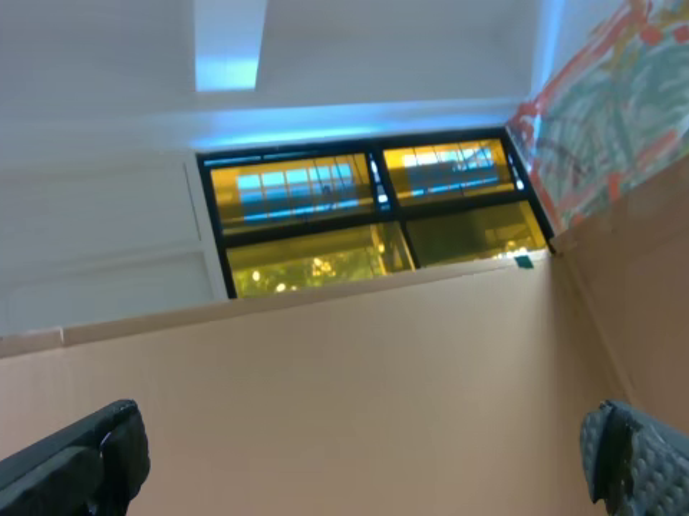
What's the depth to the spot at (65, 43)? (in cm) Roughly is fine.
Around 226 centimetres
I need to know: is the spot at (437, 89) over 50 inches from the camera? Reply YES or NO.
YES
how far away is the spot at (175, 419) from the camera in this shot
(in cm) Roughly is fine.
Around 75 centimetres
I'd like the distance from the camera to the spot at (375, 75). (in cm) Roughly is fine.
Around 270 centimetres
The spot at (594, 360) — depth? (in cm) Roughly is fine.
Around 105 centimetres
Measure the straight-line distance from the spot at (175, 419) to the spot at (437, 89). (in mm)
Around 2547 millimetres
